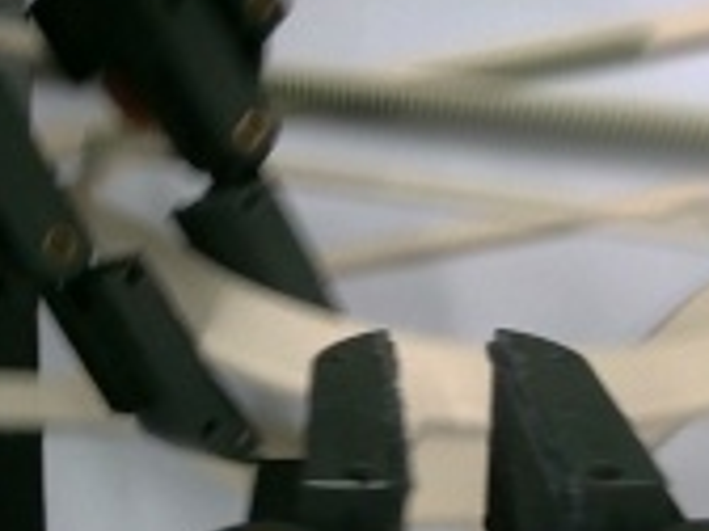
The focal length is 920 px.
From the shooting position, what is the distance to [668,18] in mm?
257

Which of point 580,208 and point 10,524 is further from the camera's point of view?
point 10,524

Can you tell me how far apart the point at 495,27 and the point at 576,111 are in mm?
39

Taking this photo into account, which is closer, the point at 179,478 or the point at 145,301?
the point at 145,301

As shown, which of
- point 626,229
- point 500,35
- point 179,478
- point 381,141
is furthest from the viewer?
point 500,35

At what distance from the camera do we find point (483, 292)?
20.5 centimetres

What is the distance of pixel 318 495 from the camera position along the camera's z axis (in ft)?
0.24

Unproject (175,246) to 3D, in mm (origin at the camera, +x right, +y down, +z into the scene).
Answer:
(-31, -3, 160)

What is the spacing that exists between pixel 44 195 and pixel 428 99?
0.13 meters

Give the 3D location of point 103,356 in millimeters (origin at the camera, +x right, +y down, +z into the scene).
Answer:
(-39, 14, 143)

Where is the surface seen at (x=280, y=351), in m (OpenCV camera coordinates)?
(-0.012, 0.014, 0.150)

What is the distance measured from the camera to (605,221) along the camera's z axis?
21.4 cm

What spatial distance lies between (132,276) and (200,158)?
30 millimetres

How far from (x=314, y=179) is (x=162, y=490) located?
0.286ft

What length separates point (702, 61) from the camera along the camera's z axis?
24.8 centimetres

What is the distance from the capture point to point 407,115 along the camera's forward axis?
24.2 cm

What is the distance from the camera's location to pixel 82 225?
0.444 ft

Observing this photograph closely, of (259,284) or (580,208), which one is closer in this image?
(259,284)

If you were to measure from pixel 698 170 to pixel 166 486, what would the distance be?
14.4 centimetres

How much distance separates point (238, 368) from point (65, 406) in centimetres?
5.6

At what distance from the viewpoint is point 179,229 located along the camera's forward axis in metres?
0.16

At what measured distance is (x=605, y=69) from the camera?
24.9 centimetres

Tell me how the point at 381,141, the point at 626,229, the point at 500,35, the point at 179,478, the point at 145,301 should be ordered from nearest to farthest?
the point at 145,301
the point at 179,478
the point at 626,229
the point at 381,141
the point at 500,35
